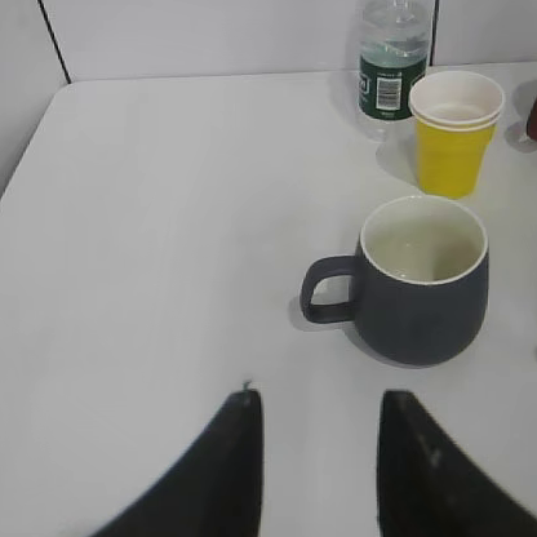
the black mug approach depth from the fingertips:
12.2 in
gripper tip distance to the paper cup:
17.7 in
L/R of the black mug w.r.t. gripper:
right
